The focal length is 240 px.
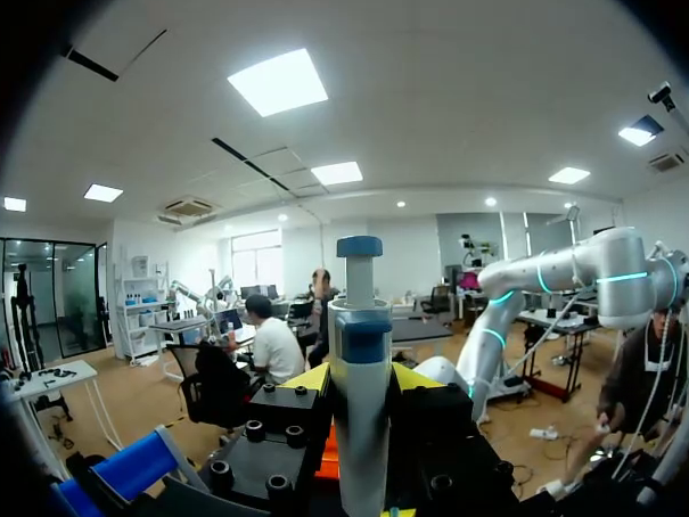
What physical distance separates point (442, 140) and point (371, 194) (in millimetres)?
1674

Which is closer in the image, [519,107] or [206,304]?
[519,107]

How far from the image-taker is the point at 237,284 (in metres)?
5.804

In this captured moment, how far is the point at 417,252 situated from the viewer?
5.190 meters

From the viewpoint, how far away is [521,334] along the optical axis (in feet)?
11.017

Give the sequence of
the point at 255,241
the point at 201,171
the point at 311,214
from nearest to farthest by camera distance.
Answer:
the point at 201,171, the point at 311,214, the point at 255,241

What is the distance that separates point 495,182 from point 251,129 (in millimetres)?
3670

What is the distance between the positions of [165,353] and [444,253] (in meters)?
6.164

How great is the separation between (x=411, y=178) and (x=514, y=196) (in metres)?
2.203

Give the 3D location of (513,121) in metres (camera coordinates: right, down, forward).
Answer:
(1.613, -1.400, 1.661)

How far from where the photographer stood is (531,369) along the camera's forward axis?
5.915 ft

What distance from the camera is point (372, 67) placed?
1.304 meters

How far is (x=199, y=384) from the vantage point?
115.5 centimetres

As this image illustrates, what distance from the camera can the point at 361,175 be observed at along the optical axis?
329.5 centimetres

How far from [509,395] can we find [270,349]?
2.222m

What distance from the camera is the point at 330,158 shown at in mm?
2737

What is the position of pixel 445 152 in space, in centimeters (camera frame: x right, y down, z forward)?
(119.7, -131.1, 254.2)

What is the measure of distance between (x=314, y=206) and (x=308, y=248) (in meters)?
1.409

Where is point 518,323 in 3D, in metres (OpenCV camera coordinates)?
(3.674, 1.336, 4.011)

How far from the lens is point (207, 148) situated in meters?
2.041

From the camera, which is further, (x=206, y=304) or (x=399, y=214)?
(x=399, y=214)

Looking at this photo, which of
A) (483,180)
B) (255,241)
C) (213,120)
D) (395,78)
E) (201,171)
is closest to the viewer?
(395,78)

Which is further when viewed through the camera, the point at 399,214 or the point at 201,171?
the point at 399,214
